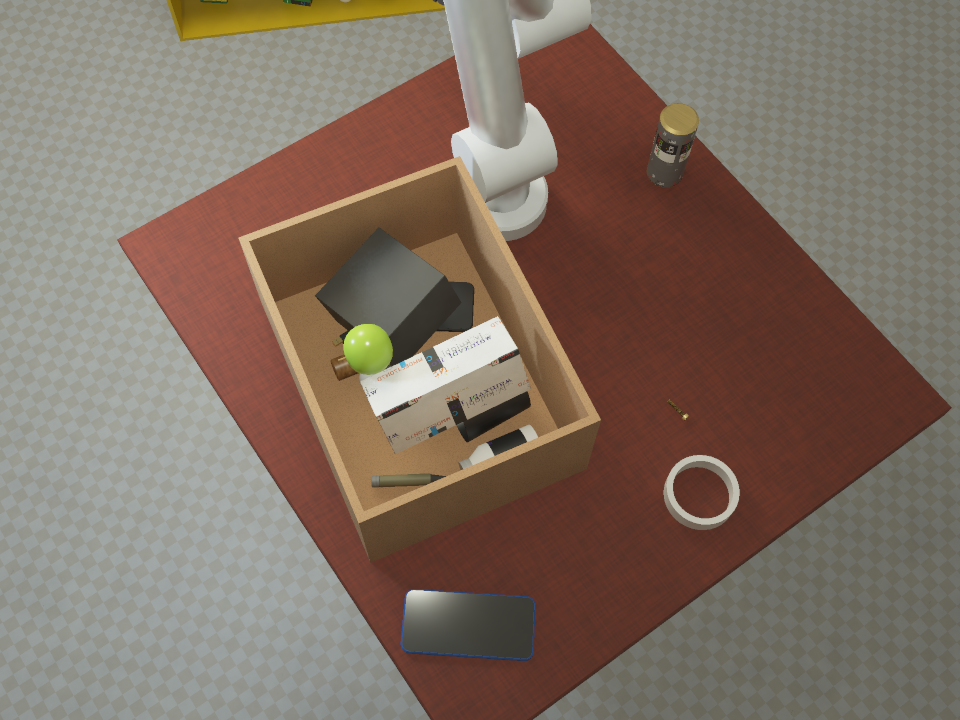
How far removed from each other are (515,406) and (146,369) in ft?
3.730

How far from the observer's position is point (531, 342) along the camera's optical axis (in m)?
1.430

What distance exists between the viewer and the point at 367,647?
2076 millimetres

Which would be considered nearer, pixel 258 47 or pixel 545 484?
pixel 545 484

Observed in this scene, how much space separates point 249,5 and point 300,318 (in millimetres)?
1438

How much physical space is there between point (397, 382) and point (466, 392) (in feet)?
0.273

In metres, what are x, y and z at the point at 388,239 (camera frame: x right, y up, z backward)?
(-0.118, 0.155, -1.456)

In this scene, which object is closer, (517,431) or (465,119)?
(517,431)

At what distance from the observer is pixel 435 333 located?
5.021 ft

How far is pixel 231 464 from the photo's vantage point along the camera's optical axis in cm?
222.2

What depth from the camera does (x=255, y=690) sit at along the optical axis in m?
2.041

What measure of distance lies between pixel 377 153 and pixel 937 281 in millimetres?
1365

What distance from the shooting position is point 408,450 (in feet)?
4.787

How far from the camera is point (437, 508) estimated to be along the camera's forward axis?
1324 mm

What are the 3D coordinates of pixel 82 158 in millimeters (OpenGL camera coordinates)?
(-887, 450, -2520)

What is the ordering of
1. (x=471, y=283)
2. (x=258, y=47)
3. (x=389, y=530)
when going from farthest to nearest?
(x=258, y=47), (x=471, y=283), (x=389, y=530)

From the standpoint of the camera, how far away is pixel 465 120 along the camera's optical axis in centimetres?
168.3
